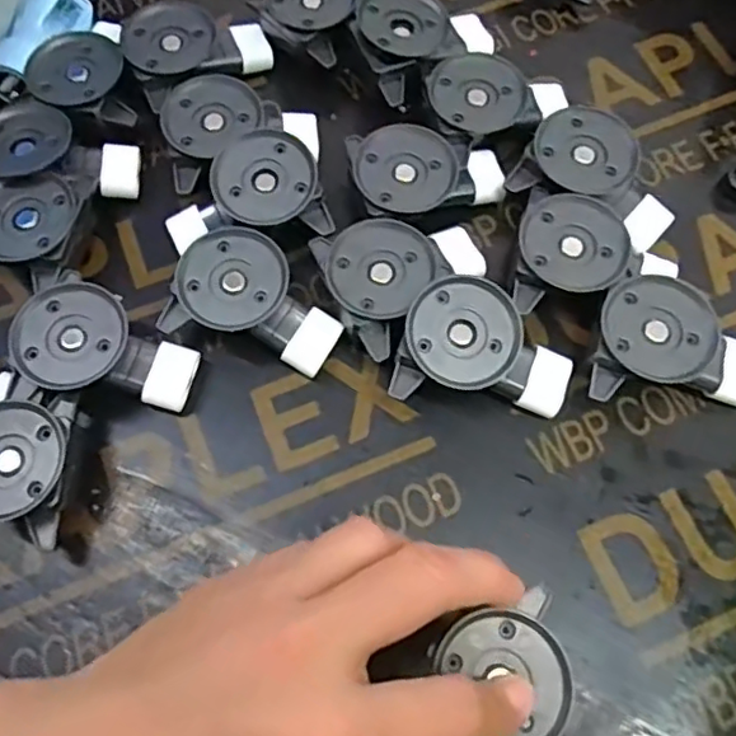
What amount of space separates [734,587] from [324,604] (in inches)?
6.31

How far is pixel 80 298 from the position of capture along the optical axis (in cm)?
27.0

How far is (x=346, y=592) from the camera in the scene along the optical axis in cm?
19.5

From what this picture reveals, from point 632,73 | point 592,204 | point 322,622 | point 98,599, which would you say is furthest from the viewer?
point 632,73

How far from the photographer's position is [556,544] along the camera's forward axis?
269 millimetres

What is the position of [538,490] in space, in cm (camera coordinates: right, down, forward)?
(6.5, 4.6, 27.4)

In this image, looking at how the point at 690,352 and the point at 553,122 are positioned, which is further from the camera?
the point at 553,122

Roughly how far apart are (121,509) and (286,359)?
0.280ft

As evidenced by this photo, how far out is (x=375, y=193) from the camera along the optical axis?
290 mm

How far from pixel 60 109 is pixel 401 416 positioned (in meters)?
0.193

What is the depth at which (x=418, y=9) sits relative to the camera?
12.63 inches

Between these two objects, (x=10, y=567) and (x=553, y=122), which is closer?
(x=10, y=567)

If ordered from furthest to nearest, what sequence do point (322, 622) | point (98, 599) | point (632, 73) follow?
1. point (632, 73)
2. point (98, 599)
3. point (322, 622)

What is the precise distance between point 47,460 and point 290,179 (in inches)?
5.67

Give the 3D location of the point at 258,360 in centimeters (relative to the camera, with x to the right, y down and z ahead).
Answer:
(-4.5, -0.3, 29.0)

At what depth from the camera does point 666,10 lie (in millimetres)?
362

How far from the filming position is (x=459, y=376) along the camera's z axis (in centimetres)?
26.5

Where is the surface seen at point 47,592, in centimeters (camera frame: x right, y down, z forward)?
(-11.7, 8.2, 25.9)

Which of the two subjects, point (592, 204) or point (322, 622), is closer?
point (322, 622)

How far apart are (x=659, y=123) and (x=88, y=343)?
274mm

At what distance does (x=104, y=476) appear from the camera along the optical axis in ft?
0.904

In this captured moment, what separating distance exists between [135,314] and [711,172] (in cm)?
26.6

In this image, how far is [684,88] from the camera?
0.344 meters
